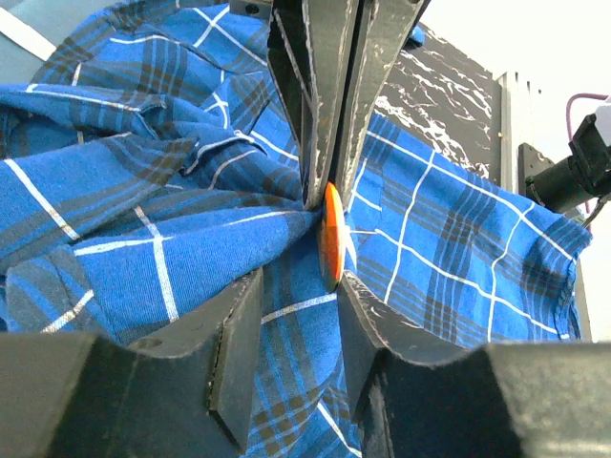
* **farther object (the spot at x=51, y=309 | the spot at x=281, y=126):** the spot at x=281, y=126
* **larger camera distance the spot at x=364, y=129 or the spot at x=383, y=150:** the spot at x=383, y=150
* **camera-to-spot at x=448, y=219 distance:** 0.411 m
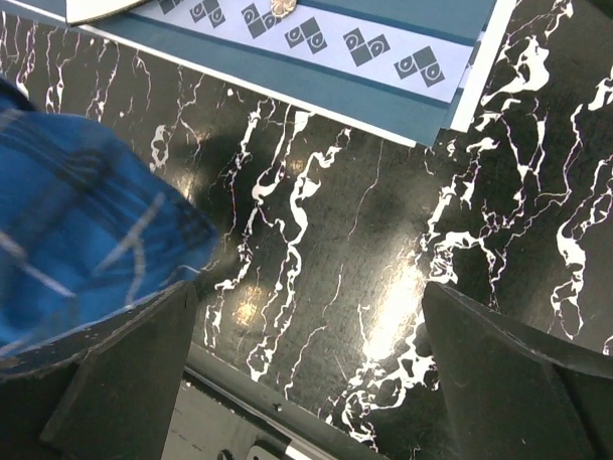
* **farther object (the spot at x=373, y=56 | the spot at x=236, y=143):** the spot at x=236, y=143
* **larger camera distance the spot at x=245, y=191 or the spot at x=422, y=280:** the spot at x=245, y=191
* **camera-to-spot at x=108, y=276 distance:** 0.228 m
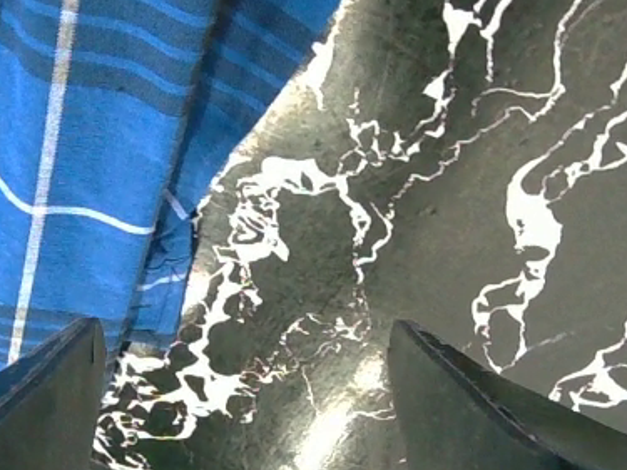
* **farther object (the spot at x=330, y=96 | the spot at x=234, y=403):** the spot at x=234, y=403
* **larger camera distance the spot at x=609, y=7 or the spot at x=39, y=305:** the spot at x=39, y=305
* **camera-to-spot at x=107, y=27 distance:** 0.172 m
